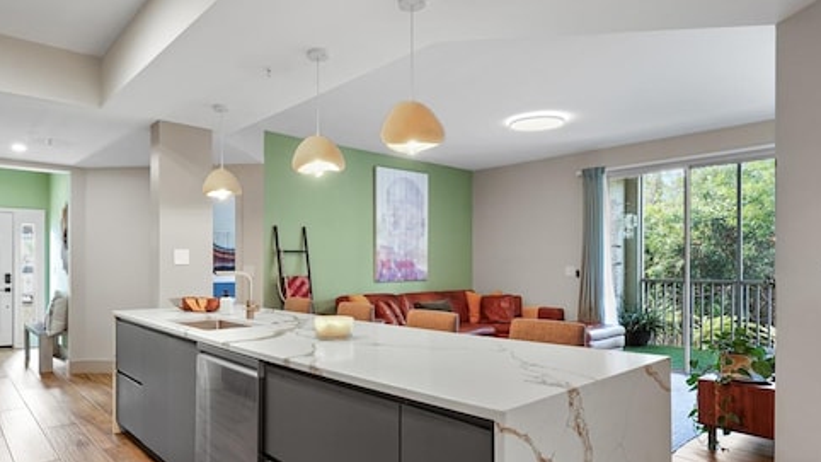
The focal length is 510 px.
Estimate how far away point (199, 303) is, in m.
3.520
